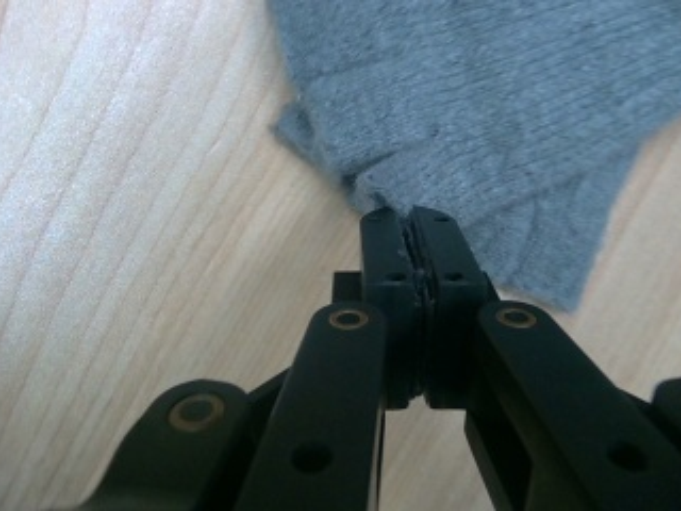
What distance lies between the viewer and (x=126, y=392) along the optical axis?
12.0 centimetres

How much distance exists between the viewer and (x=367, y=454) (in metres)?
0.051

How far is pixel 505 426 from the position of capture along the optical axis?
2.78 inches

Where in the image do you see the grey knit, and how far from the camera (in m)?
(494, 96), 0.117 m

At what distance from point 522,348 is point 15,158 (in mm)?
121

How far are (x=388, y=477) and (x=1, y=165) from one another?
0.126m

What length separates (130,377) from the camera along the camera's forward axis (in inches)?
4.70

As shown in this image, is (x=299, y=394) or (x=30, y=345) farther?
(x=30, y=345)

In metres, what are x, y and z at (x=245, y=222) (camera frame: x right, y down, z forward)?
(-0.024, -0.008, 0.121)

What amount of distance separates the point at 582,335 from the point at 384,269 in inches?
3.16

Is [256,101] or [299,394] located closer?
[299,394]

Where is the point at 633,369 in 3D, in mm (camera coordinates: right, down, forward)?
(88, 34, 133)

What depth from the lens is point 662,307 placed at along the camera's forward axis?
13.3 centimetres

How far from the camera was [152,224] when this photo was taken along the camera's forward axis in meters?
0.119

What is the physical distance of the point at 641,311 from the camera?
13.2cm

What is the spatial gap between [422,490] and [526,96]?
11.1 centimetres

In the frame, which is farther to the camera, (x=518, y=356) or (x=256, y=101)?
(x=256, y=101)

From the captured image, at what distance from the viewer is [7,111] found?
0.115 m
